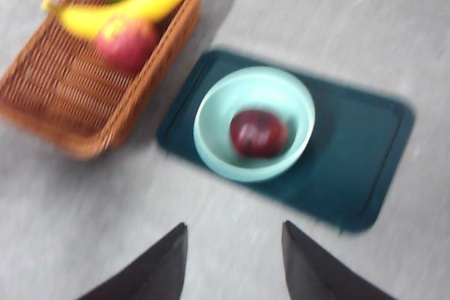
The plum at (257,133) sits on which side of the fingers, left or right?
right

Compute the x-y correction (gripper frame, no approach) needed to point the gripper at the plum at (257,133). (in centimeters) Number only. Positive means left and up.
-2.4, -3.1

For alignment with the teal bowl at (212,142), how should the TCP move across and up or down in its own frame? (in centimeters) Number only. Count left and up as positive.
2.2, -4.9

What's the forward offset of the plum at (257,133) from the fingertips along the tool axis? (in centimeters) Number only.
21.2

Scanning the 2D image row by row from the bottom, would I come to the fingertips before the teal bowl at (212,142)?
yes

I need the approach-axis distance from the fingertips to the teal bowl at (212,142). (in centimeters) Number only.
23.6

